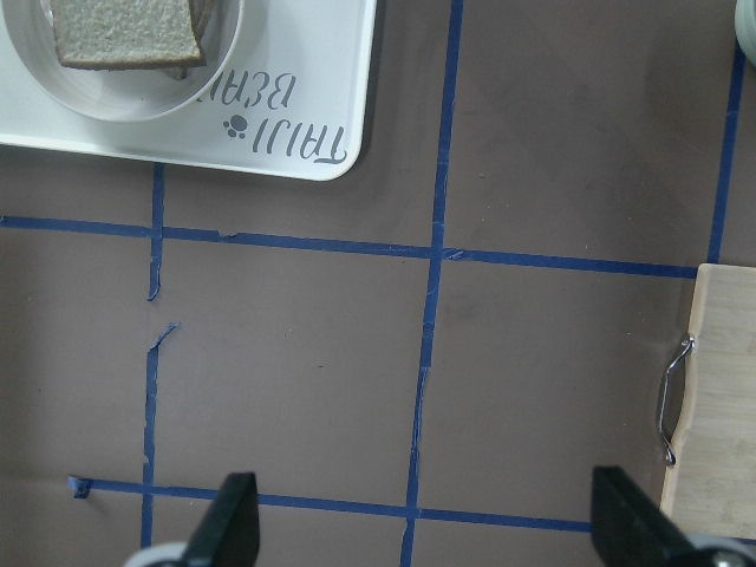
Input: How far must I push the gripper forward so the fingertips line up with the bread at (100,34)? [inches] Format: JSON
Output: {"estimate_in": 11.4}
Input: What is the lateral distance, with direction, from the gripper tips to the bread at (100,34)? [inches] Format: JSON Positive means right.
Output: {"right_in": -9.0}
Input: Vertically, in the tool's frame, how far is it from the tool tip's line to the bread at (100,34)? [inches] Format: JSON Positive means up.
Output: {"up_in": 8.7}
